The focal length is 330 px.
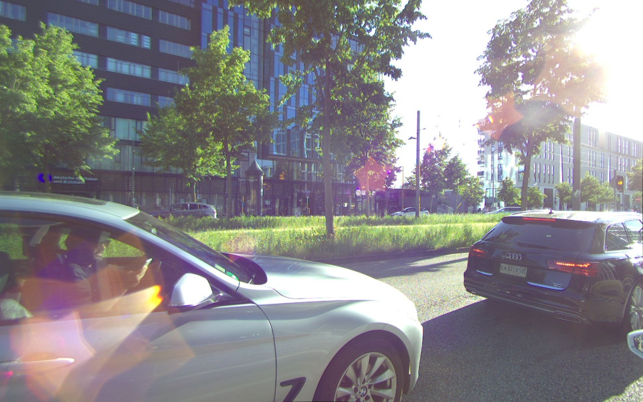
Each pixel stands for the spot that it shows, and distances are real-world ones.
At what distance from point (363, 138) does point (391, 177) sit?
59.5 ft

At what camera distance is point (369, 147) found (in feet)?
74.3

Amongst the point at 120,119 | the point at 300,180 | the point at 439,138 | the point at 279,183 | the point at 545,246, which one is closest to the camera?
the point at 545,246

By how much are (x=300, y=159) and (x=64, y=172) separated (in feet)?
95.6

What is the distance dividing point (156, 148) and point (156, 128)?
63.5 inches

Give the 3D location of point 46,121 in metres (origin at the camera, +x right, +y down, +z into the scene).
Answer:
(-12.65, -3.58, 15.01)

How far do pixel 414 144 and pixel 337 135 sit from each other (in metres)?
8.41

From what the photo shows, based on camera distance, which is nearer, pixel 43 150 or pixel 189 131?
pixel 189 131

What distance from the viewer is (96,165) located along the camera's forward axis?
120 ft

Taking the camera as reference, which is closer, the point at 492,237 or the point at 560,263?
the point at 560,263

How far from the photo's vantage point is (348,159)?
22511mm

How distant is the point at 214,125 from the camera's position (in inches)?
806

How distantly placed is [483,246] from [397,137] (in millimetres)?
19154

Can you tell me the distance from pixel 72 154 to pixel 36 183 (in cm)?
1471

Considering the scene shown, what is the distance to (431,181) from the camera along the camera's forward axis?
42.9 meters

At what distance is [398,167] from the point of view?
38.1 metres

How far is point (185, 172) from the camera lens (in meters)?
26.3

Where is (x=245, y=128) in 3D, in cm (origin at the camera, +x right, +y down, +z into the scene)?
(-452, -416, 1902)

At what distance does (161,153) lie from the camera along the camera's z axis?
82.5 ft

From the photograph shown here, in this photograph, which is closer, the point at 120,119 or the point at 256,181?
the point at 256,181

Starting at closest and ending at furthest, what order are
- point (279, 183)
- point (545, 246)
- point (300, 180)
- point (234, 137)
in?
point (545, 246) → point (234, 137) → point (300, 180) → point (279, 183)

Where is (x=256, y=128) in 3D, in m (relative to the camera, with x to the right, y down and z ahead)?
(-3.94, -4.20, 19.15)

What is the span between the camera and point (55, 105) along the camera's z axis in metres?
21.4
